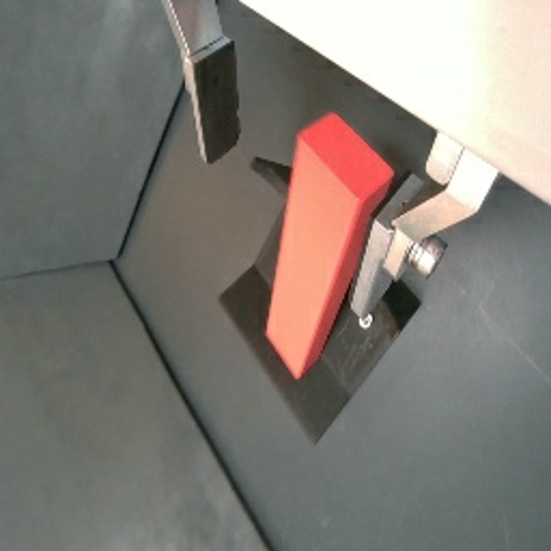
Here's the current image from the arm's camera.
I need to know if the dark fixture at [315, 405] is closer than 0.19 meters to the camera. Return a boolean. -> False
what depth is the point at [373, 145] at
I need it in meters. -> About 0.250 meters
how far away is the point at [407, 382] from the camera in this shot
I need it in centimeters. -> About 24.8 centimeters
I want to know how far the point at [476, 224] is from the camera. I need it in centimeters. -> About 21.8 centimeters
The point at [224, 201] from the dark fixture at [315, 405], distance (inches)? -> About 6.5 inches
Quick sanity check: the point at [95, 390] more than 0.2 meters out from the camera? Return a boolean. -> True
